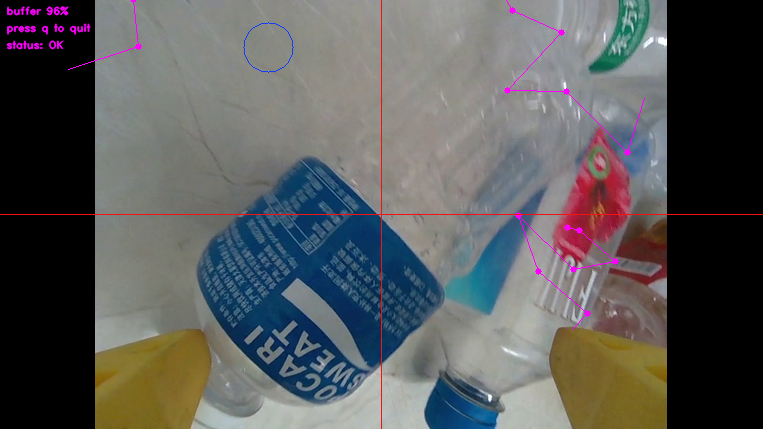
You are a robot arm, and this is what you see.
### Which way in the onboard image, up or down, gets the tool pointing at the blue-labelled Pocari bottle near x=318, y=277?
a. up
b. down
a

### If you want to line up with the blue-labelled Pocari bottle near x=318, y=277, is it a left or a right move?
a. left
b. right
a

